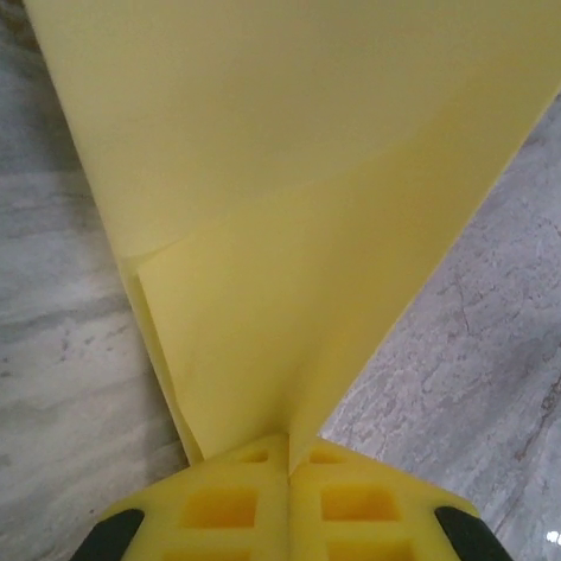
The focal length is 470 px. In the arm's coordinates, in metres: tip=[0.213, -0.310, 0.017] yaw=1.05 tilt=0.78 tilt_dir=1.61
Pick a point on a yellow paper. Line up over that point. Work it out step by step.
Yellow paper: pixel (289, 157)
Going straight down, the gripper lands at: (272, 453)
Error right in the image ≈ 0.002 m
Error up in the image ≈ 0.060 m
Image right, in the arm's axes = (cos(yaw), sin(yaw)) = (cos(1.05), sin(1.05)) = (0.498, 0.867)
Image up, in the arm's axes = (-sin(yaw), cos(yaw)) = (-0.867, 0.498)
Move = error right * image right + error up * image up = 0.002 * (0.498, 0.867) + 0.060 * (-0.867, 0.498) = (-0.051, 0.032) m
New position = tip + move = (0.213, -0.310) + (-0.051, 0.032) = (0.162, -0.278) m
Distance to move = sqrt((-0.051)^2 + 0.032^2) = 0.060 m
Lined up to begin with (within 0.02 m)? 0.060 >= 0.02, so no
